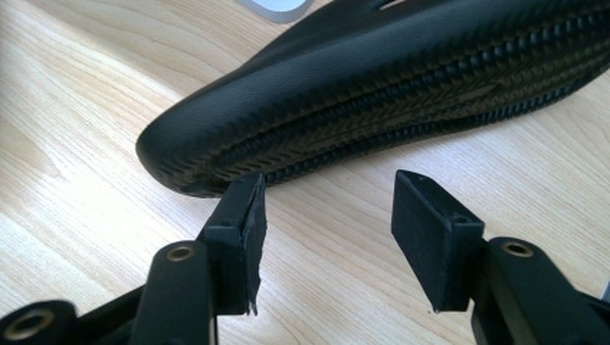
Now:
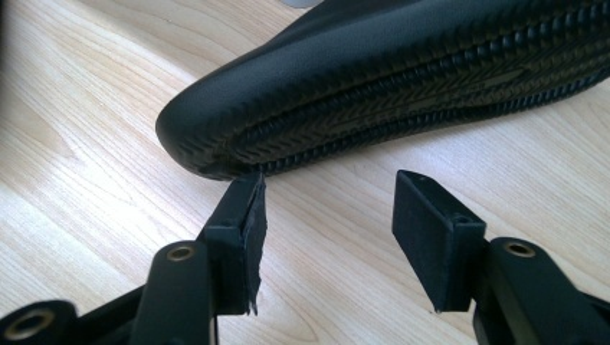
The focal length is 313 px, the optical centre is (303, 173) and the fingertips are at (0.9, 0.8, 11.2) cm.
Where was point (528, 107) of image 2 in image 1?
[507, 117]
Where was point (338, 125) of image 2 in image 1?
[316, 143]
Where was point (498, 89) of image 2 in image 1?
[473, 103]
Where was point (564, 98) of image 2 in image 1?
[542, 107]
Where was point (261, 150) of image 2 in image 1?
[240, 169]
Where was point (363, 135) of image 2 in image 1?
[342, 151]
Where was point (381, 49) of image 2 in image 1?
[364, 68]
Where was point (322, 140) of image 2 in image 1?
[302, 157]
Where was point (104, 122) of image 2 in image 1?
[90, 141]
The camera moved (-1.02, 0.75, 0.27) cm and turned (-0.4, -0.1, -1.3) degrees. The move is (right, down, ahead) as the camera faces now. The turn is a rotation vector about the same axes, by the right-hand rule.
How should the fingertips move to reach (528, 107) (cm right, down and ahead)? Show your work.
Match in image 1: (507, 117)
Lens distortion: small
Without the rotation = (507, 117) rotated by (0.4, 0.1, 1.3) degrees = (509, 119)
Parallax in x = 509 - 528 = -19 px
Pixels from centre = 509 - 303 = 206 px
Depth = (focal length * move right - pixels from centre * move ahead) / parallax = (313 * (-1.02) - 206 * 0.27) / (-19) = (-319.26 - 55.62) / (-19) = -374.88 / (-19) = 19.7 cm
Right of the camera = (x - centre x) * depth / focal length = (528 - 303) * 19.7 / 313 = 14.2 cm
Down from the camera = (y - centre y) * depth / focal length = (107 - 173) * 19.7 / 313 = -4.2 cm
Offset = (right, down, depth) - fingertips = (14.2, -4.2, 19.7) - (0.9, 0.8, 11.2) = (13.3, -5.0, 8.5) cm
Between the fingers? no
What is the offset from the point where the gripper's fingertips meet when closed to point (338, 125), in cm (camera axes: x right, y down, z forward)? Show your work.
Match in image 1: (316, 143)
Lens distortion: small
Without the rotation = (316, 143) rotated by (0.4, 0.1, 1.3) degrees = (317, 141)
Parallax in x = 317 - 338 = -21 px
Pixels from centre = 317 - 303 = 14 px
Depth = (focal length * move right - pixels from centre * move ahead) / parallax = (313 * (-1.02) - 14 * 0.27) / (-21) = (-319.26 - 3.78) / (-21) = -323.04 / (-21) = 15.4 cm
Right of the camera = (x - centre x) * depth / focal length = (338 - 303) * 15.4 / 313 = 1.7 cm
Down from the camera = (y - centre y) * depth / focal length = (125 - 173) * 15.4 / 313 = -2.4 cm
Offset = (right, down, depth) - fingertips = (1.7, -2.4, 15.4) - (0.9, 0.8, 11.2) = (0.8, -3.2, 4.2) cm
Between the fingers? no
